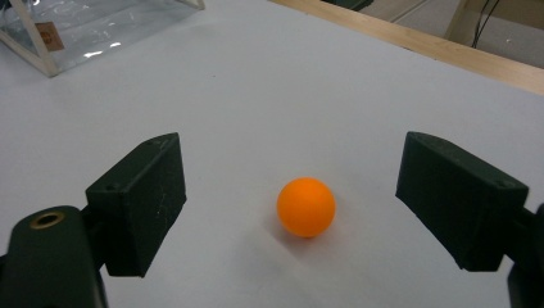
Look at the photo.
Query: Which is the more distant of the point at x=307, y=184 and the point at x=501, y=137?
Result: point at x=501, y=137
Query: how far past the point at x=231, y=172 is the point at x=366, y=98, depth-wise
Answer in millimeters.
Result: 57
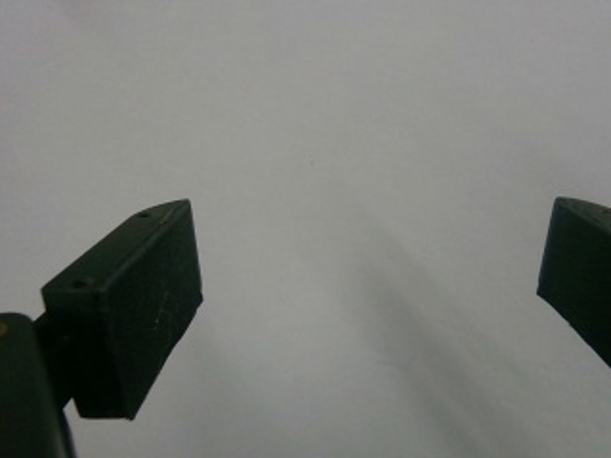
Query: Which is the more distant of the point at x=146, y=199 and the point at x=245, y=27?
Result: point at x=245, y=27
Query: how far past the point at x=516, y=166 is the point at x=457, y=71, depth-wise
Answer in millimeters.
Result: 29
